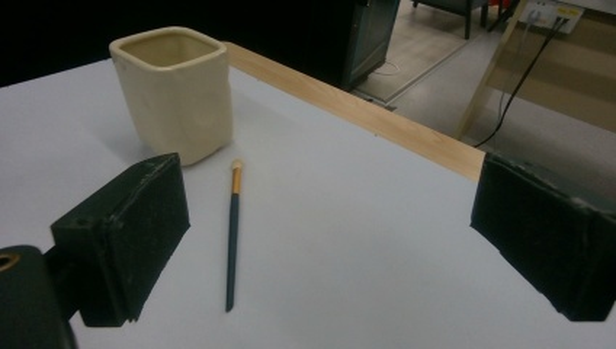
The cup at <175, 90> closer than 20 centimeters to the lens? No
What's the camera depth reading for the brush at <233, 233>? 26.5 centimeters
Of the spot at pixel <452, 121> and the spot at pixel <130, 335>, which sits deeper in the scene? The spot at pixel <452, 121>
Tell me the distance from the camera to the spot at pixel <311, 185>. 32.1 centimeters
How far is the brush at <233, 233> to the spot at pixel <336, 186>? 11.5 centimeters
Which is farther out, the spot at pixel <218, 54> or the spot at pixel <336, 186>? The spot at pixel <336, 186>
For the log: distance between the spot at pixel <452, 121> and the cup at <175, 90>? 186.9 centimeters
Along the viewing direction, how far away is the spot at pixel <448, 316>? 23.3 centimeters
